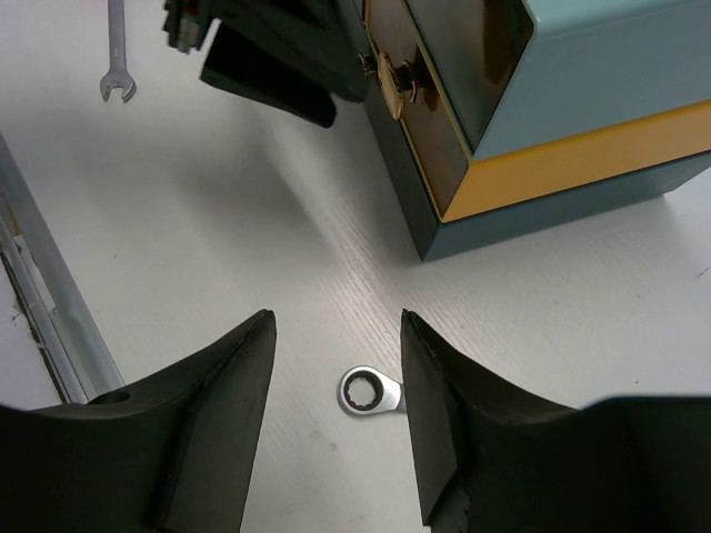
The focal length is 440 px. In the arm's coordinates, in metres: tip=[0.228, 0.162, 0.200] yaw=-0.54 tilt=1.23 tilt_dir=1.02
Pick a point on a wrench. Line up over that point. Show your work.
Wrench: at (117, 78)
Going straight down, the gripper lands at: (339, 377)
Gap right in the image: about -0.210 m
Gap up in the image: about 0.267 m
Image right, in the arm's axes = (cos(yaw), sin(yaw)) = (cos(-0.54), sin(-0.54)) = (0.858, -0.514)
Image up, in the arm's axes = (-sin(yaw), cos(yaw)) = (0.514, 0.858)
Move = gap right * image right + gap up * image up = -0.210 * (0.858, -0.514) + 0.267 * (0.514, 0.858) = (-0.043, 0.337) m
Target = tip + move = (0.228, 0.162) + (-0.043, 0.337) = (0.185, 0.499) m
Distance to move = sqrt((-0.043)^2 + 0.337^2) = 0.340 m
Lined up before the move (within 0.02 m)? 0.340 >= 0.02, so no
